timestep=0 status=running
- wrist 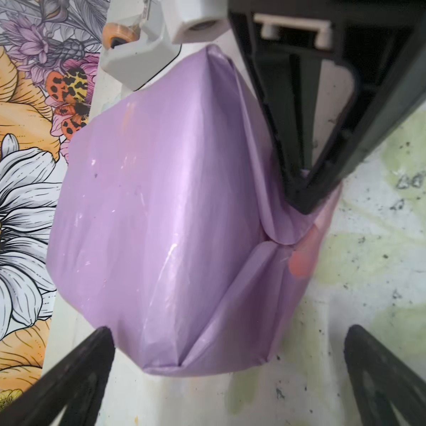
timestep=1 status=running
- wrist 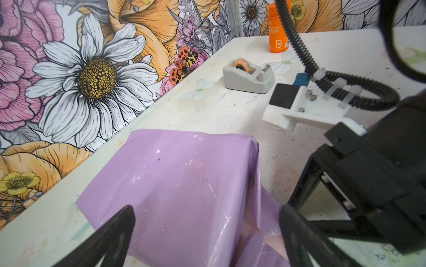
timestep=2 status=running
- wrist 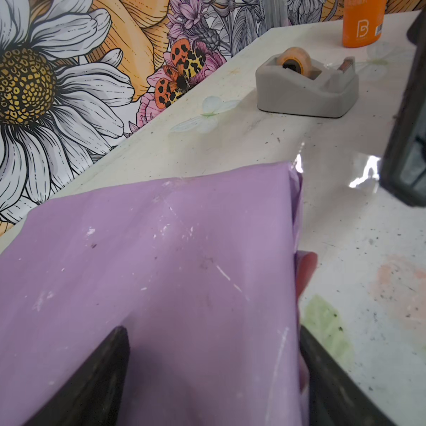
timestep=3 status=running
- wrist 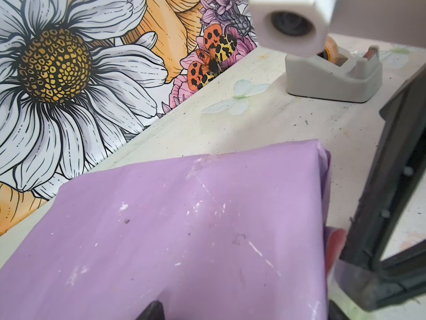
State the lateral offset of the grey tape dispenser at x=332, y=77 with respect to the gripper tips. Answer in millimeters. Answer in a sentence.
Lining my fingers up with the grey tape dispenser at x=332, y=77 takes a sideways move of 114mm to the right.
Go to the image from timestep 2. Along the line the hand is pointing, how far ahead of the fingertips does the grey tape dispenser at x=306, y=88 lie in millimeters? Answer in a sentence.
Measured along the approach axis, the fingertips are short of the grey tape dispenser at x=306, y=88 by 242mm.
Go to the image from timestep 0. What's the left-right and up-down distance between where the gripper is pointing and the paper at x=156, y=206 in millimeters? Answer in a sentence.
Lining the jaws up with the paper at x=156, y=206 requires a translation of 30mm to the left and 42mm up.
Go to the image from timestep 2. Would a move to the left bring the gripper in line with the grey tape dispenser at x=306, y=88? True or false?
False.
